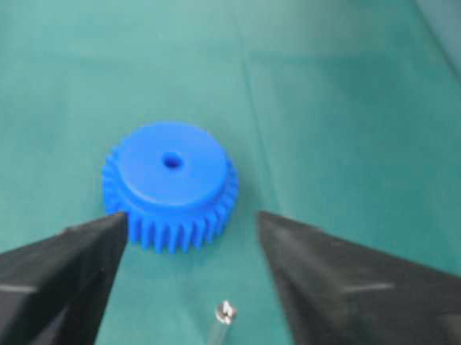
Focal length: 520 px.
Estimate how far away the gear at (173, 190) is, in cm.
33.0
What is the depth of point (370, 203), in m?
0.366
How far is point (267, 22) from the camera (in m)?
0.476
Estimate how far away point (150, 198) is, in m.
0.304
